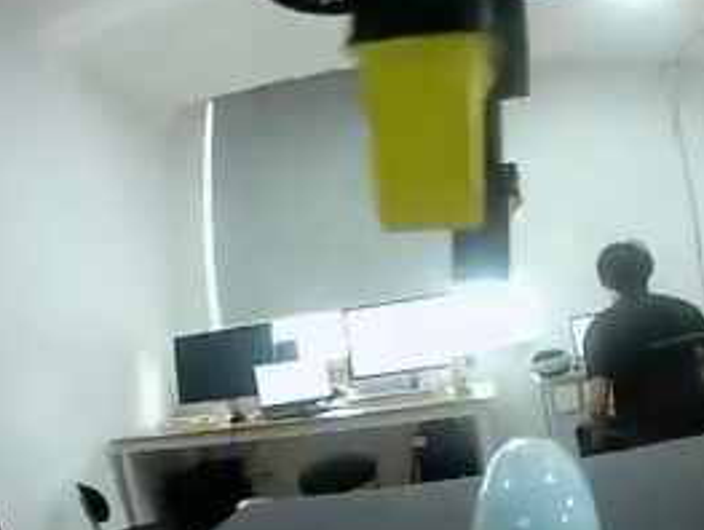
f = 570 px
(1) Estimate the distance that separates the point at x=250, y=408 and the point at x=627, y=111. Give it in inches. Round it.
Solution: roughly 95 in
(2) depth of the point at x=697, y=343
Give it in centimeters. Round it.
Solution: 134 cm from the camera.
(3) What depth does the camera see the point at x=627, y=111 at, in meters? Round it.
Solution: I'd say 2.67 m.
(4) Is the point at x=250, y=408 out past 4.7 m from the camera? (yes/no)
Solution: no
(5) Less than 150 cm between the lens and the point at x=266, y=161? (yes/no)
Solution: no
